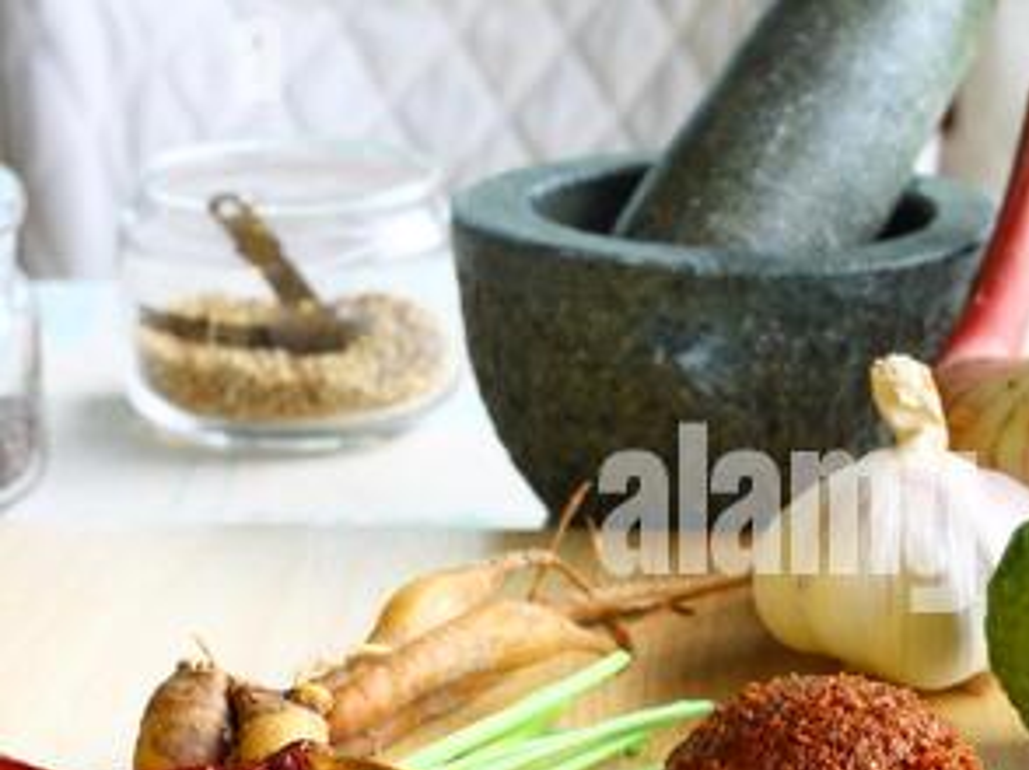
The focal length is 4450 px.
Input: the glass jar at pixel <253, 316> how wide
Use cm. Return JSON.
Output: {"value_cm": 8.5}
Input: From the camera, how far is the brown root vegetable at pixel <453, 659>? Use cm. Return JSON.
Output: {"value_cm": 94.5}
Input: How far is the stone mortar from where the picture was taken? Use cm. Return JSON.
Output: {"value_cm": 102.7}
